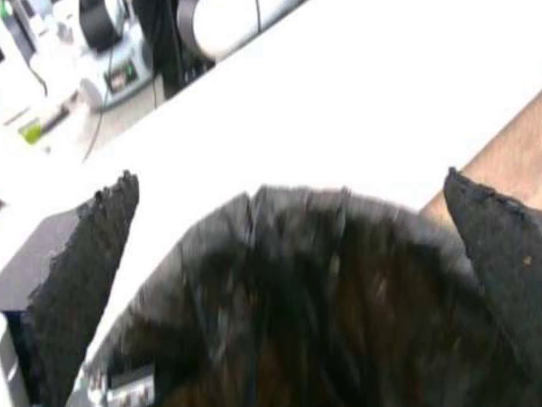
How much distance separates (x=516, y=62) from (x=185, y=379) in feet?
2.85

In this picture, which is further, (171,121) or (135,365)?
(171,121)

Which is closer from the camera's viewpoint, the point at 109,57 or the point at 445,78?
the point at 445,78

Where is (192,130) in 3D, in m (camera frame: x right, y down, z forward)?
(-0.108, -0.075, 0.512)

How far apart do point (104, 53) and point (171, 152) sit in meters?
1.93

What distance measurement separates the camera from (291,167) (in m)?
0.61

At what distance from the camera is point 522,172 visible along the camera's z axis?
0.80 metres

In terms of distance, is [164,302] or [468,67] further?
[468,67]

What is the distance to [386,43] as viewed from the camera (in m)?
0.63

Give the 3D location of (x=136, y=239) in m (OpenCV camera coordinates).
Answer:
(-0.188, 0.037, 0.525)

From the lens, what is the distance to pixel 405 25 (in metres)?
0.64

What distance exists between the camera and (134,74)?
2.21 m

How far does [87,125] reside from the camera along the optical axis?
2.24 m

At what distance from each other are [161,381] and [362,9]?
20.18 inches

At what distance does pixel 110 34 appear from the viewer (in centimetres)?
208.9

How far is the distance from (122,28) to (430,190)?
6.460 feet

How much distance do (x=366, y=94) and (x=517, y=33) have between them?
407 millimetres

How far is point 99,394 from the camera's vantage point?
217 mm

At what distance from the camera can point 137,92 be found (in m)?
2.24

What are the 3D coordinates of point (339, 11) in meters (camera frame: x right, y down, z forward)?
(0.105, -0.220, 0.571)

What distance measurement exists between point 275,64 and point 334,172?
18.9cm

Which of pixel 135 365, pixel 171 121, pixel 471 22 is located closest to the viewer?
pixel 135 365

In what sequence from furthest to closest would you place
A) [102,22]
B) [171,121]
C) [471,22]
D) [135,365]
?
[102,22]
[471,22]
[171,121]
[135,365]
